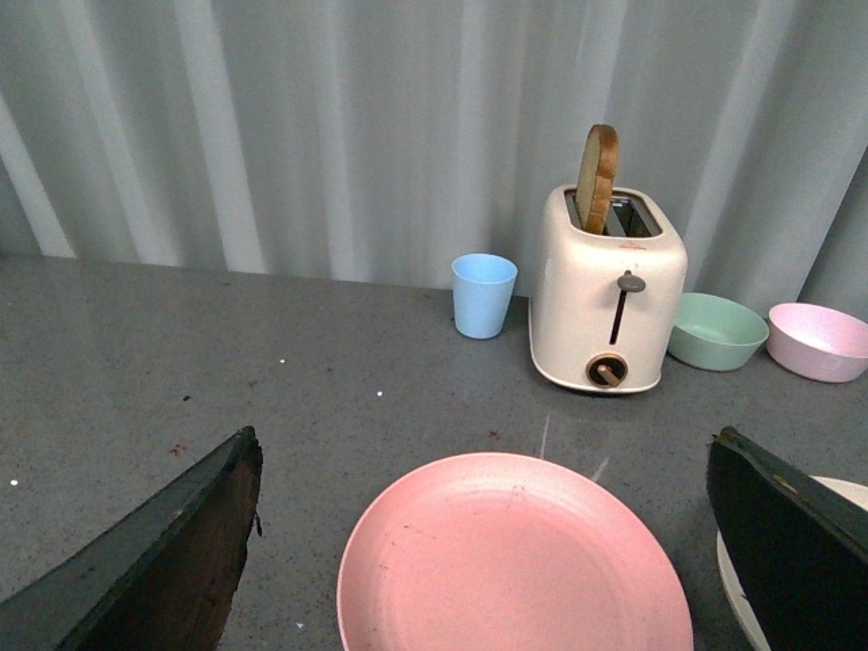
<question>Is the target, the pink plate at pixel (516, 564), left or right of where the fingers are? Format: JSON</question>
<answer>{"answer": "right"}</answer>
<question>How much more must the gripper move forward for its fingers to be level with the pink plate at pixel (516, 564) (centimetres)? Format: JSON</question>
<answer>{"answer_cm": 17.8}</answer>
